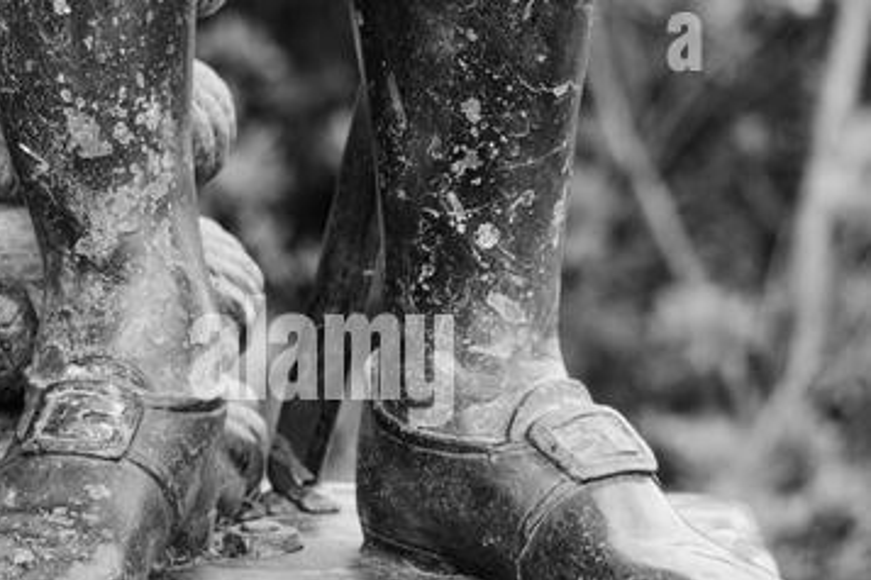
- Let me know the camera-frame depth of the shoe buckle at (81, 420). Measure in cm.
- 204 centimeters
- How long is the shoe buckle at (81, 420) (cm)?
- 8 centimeters
